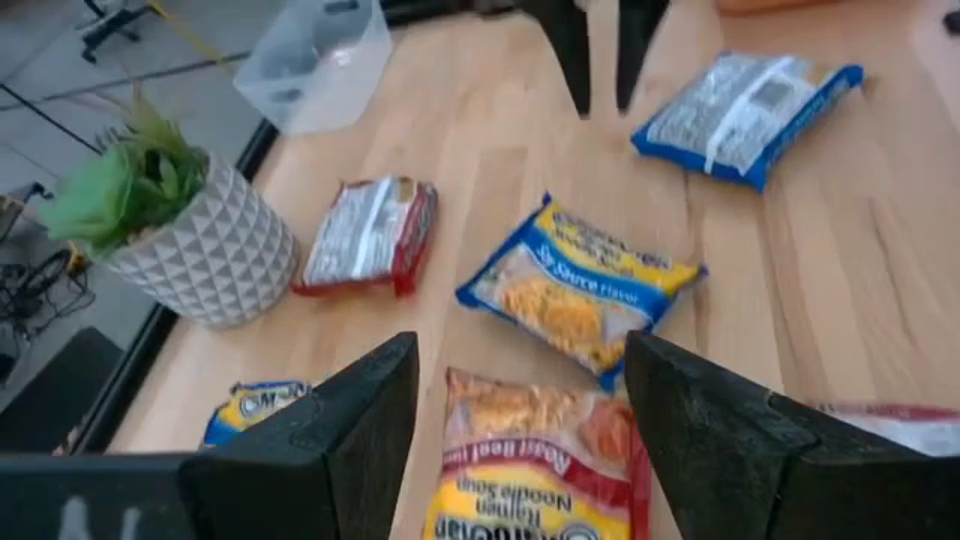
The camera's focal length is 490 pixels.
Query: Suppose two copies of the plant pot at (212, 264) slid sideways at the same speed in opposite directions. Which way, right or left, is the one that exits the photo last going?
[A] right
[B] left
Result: A
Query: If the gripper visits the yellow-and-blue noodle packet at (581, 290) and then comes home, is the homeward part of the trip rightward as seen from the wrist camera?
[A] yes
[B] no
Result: B
